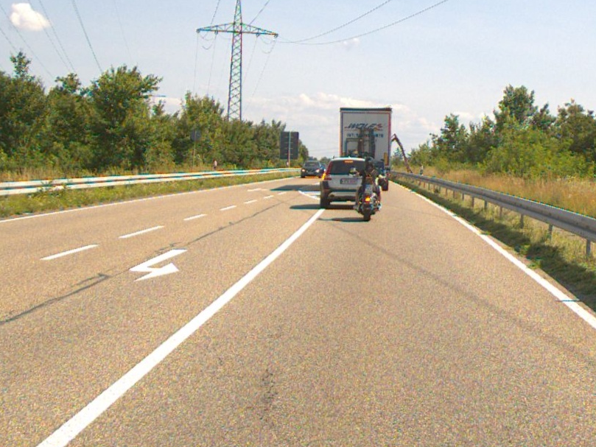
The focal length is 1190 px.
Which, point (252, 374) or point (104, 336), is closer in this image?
point (252, 374)

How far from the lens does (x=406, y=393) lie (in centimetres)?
786

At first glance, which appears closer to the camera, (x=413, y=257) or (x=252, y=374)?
(x=252, y=374)

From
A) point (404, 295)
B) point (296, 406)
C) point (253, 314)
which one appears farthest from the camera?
point (404, 295)

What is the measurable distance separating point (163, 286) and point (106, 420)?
7.21 m

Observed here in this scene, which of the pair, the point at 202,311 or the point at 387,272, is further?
the point at 387,272

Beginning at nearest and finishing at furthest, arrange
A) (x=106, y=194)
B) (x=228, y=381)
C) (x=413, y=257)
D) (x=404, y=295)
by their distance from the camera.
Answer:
(x=228, y=381) → (x=404, y=295) → (x=413, y=257) → (x=106, y=194)

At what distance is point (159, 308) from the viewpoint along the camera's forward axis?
12.3 meters

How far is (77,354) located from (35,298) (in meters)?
3.74

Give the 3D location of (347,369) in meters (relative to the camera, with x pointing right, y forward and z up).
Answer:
(0.36, 8.72, -1.01)

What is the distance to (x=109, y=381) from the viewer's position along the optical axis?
8266 mm

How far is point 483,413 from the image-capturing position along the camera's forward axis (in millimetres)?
7217

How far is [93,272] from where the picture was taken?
52.5 ft

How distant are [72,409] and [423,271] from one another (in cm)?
958

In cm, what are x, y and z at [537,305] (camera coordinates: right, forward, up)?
(257, 1264, -84)

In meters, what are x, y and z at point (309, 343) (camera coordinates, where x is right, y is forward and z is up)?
(0.10, 9.99, -0.95)

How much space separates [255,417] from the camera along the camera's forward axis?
7.17 meters

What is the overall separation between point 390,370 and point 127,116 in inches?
2246

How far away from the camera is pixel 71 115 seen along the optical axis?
60659mm

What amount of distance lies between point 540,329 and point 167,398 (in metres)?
4.27

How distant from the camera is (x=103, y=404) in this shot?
7.55m

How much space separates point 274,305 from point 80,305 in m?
1.97

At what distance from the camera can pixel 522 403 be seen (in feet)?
24.6
